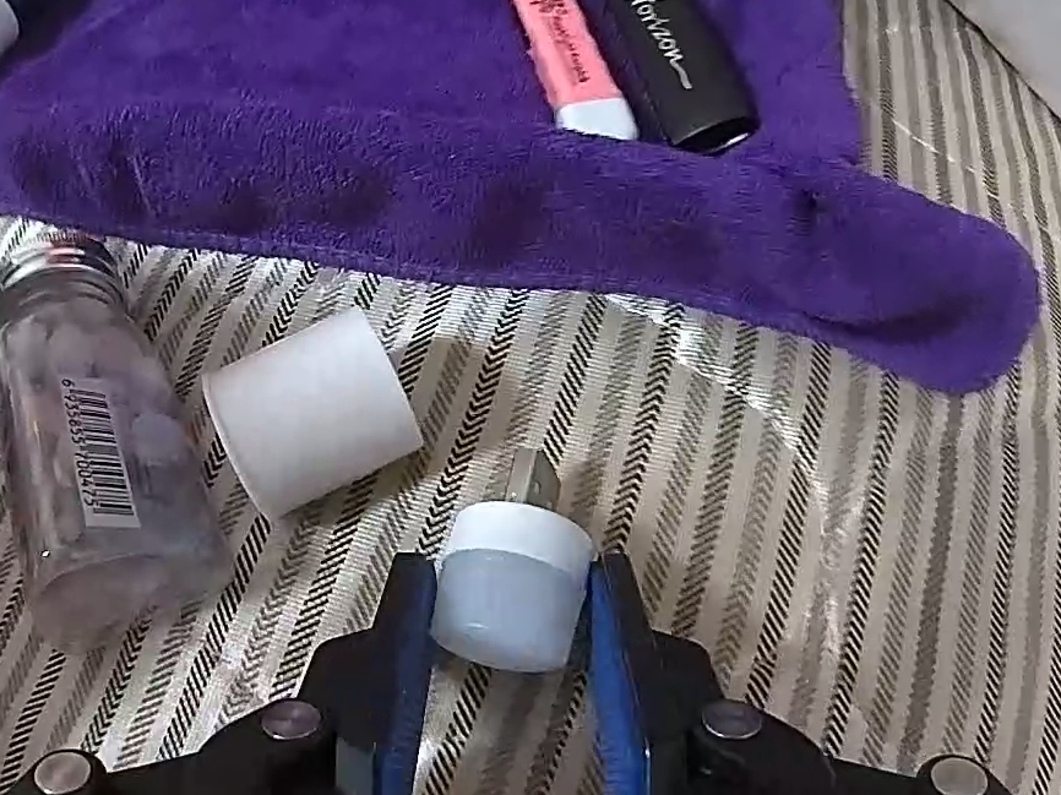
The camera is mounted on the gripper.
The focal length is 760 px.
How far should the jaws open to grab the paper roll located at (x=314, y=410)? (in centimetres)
Somewhere near 3.1 centimetres.
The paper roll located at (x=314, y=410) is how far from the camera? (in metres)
The camera is 0.118 metres from the paper roll located at (x=314, y=410).
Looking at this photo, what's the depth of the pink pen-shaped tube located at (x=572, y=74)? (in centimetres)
The pink pen-shaped tube located at (x=572, y=74) sits about 16.9 centimetres away.
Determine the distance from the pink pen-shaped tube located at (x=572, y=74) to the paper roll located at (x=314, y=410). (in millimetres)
Close to 104 millimetres.
